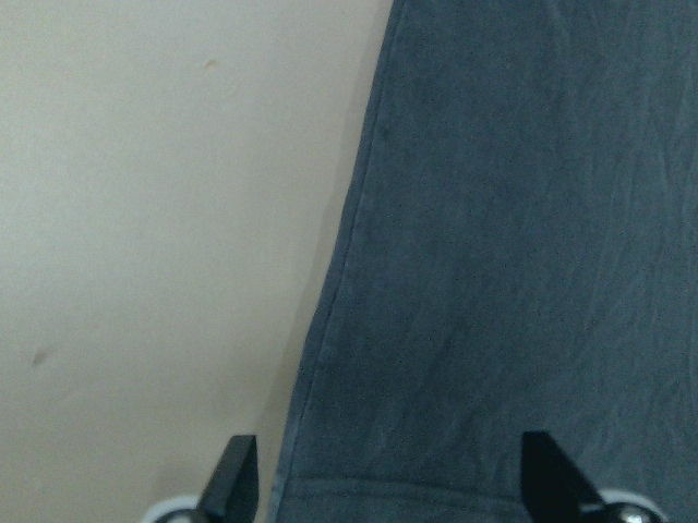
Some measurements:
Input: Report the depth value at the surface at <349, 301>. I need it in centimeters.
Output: 20.0
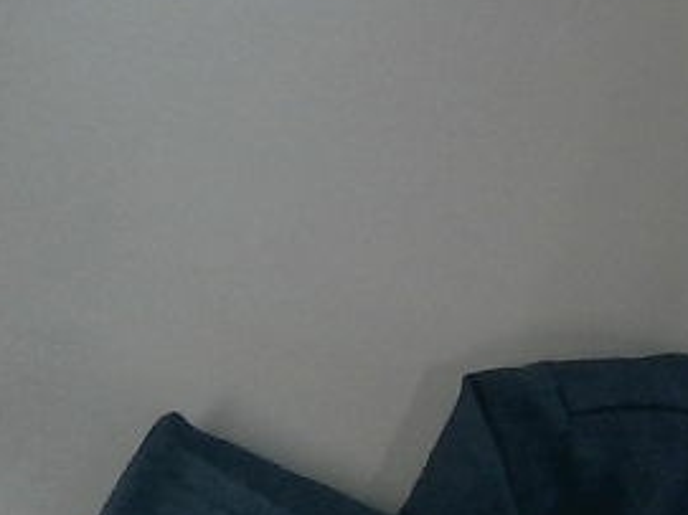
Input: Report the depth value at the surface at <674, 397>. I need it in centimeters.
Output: 28.5
